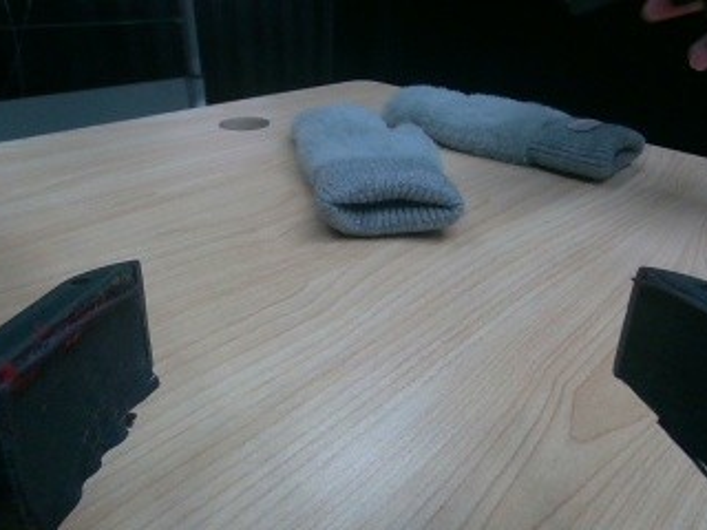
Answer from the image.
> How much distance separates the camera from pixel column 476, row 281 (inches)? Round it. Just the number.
9
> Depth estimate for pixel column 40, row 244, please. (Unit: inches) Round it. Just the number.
10
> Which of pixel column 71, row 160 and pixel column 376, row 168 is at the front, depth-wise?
pixel column 376, row 168
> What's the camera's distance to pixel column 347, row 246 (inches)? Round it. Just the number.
10
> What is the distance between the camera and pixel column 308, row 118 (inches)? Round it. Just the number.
15
